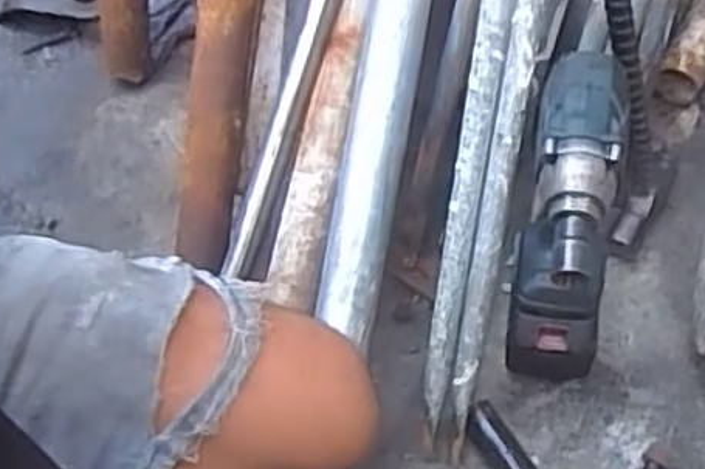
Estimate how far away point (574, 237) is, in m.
0.70
